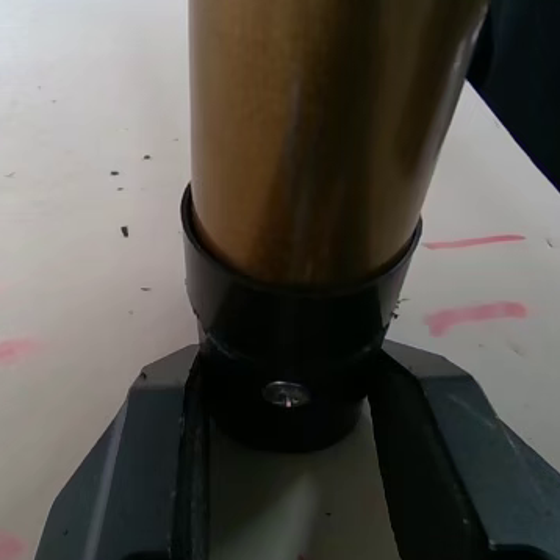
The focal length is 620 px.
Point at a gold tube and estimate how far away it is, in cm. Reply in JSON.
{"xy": [327, 194], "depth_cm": 6.3}
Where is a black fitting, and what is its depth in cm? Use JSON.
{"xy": [285, 351], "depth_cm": 7.7}
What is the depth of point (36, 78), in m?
0.18
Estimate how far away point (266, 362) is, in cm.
8.0
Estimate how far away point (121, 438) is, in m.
0.07
